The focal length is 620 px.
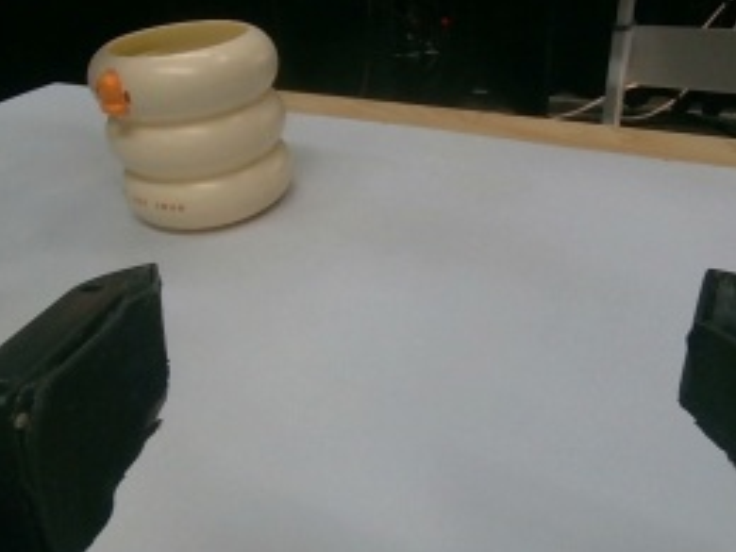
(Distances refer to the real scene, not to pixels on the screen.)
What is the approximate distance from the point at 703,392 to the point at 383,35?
165.8cm

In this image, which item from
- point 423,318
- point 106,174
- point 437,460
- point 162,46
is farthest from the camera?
point 106,174

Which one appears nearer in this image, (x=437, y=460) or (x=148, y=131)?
(x=437, y=460)

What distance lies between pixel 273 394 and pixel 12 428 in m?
0.184

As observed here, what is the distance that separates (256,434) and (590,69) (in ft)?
6.050

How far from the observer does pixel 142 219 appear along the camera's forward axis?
1.182 feet

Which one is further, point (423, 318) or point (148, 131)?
point (148, 131)

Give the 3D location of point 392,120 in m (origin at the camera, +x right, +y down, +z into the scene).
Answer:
(0.021, -0.134, 0.526)

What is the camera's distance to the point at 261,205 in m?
0.354

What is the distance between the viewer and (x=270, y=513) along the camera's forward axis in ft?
0.651

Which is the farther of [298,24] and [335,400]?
[298,24]

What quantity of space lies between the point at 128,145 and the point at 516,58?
5.494 feet

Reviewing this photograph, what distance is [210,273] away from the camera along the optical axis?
0.317 m

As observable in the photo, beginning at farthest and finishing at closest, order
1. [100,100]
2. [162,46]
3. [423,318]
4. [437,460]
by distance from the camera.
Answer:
[162,46], [100,100], [423,318], [437,460]

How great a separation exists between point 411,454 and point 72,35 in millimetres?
1059

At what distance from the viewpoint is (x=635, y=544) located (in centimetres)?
18.0

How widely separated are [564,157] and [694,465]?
24.3cm

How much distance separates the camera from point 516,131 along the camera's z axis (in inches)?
19.41

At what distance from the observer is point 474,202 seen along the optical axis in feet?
1.174

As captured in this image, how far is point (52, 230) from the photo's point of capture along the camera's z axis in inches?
14.57

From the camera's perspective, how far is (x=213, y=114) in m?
0.316

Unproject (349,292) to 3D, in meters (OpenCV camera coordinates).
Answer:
(-0.009, 0.008, 0.294)

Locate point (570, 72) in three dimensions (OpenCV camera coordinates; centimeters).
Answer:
(59.9, -60.5, 181.5)
